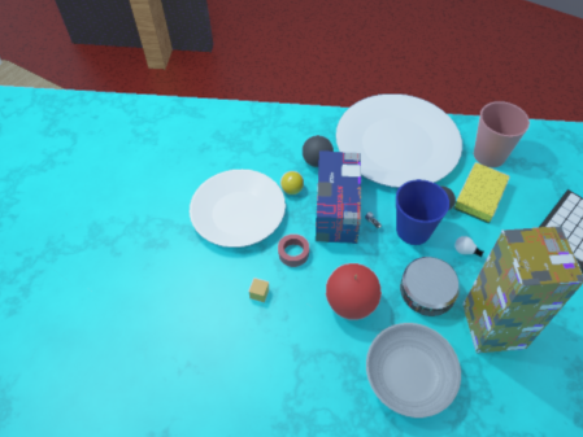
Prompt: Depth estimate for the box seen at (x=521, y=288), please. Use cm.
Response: Approximately 60.5 cm.

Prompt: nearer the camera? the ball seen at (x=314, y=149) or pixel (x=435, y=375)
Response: Pixel (x=435, y=375).

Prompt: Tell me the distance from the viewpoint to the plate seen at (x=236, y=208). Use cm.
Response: Approximately 91.3 cm.

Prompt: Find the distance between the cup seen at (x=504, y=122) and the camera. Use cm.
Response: Approximately 94.2 cm.

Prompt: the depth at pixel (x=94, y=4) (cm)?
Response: Approximately 241.3 cm.

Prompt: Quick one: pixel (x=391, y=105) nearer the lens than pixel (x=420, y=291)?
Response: No.

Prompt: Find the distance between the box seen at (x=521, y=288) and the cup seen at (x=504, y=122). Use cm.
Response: Approximately 43.6 cm.

